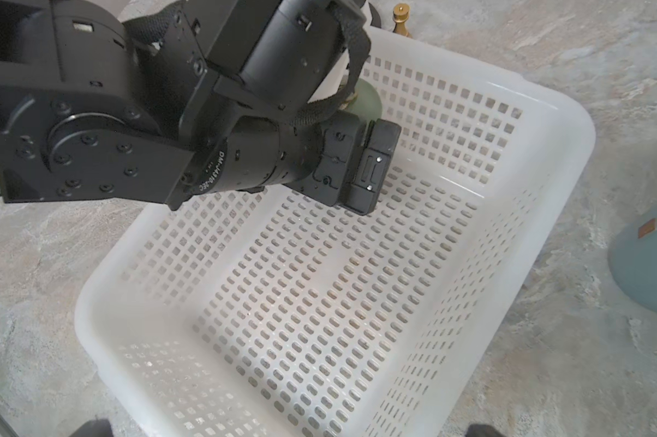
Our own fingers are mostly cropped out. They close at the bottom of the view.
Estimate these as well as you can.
Teleop check — nudging the hand 300 mm forward, would it still be short of the white basket seen at (x=278, y=322)? Answer yes or no.
no
Quick one: lateral offset from the jaws to the white basket seen at (x=278, y=322)? Answer in a sentence.
Lining my fingers up with the white basket seen at (x=278, y=322) takes a sideways move of 12 mm to the left.
